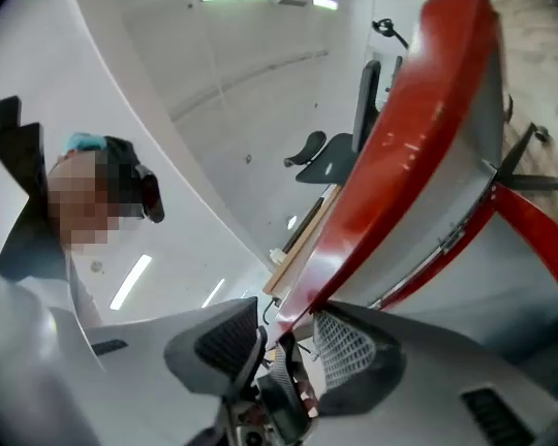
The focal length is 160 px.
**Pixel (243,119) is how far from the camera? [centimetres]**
298.1 cm

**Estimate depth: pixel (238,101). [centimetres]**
262.7 cm

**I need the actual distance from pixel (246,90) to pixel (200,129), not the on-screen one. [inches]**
49.6 in

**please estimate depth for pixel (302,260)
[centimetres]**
55.1 cm

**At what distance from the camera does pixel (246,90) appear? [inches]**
101.9 in

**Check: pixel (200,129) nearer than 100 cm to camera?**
no

